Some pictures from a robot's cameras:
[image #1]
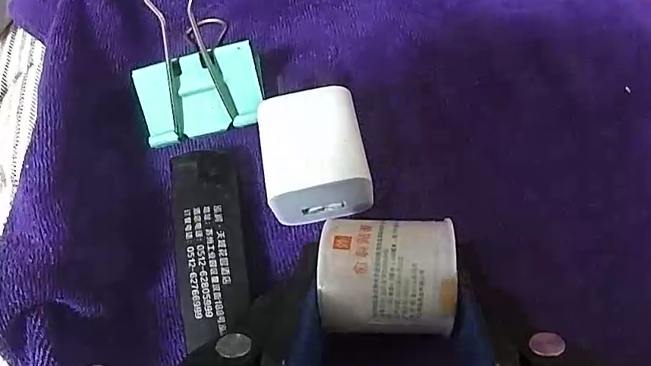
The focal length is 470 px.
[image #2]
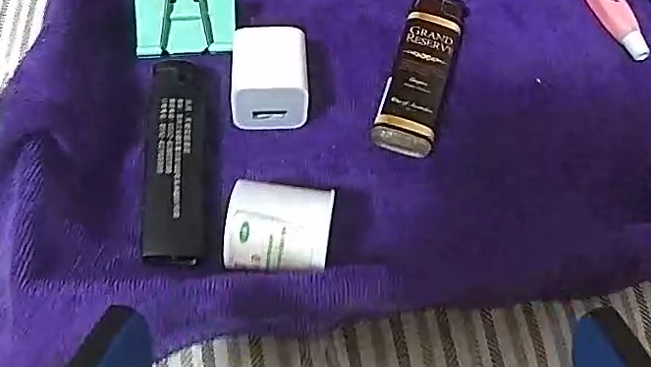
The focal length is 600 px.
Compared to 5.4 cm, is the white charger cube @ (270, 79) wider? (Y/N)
N
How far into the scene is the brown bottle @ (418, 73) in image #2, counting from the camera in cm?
23.2
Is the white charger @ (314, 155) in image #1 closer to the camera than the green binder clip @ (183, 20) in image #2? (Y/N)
Y
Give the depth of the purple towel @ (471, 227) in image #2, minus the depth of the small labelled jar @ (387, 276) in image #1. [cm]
11.4
